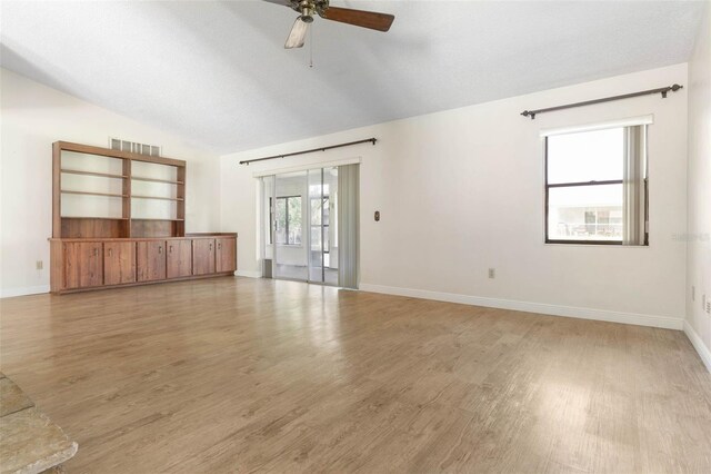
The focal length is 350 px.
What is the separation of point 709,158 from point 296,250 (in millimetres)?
7386

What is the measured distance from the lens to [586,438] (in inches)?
65.0

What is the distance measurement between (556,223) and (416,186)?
1.91 m

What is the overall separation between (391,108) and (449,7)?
1.96 m

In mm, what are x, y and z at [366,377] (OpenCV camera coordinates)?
(71, 951, 2340)

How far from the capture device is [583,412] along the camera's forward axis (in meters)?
1.90

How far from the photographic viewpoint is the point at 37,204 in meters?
5.50

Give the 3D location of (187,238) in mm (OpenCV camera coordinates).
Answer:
(-3337, 33, 6855)

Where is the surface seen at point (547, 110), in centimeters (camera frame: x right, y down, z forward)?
(228, -150, 412)

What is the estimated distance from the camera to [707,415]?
1.86 metres

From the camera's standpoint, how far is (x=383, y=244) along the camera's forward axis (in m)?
5.55

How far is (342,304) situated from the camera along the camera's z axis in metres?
4.73

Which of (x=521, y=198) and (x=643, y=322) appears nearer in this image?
(x=643, y=322)

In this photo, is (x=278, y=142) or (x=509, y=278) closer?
(x=509, y=278)

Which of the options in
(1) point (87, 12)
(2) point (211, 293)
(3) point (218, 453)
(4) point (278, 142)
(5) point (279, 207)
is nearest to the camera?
(3) point (218, 453)

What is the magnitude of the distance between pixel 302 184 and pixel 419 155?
3665 millimetres

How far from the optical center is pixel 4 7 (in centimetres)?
396

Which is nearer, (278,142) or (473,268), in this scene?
(473,268)

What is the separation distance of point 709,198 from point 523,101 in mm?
2357

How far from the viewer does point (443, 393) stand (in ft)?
6.94

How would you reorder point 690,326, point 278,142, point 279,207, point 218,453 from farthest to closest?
1. point 279,207
2. point 278,142
3. point 690,326
4. point 218,453

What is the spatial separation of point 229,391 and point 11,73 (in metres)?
6.36

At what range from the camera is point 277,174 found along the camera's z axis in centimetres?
706
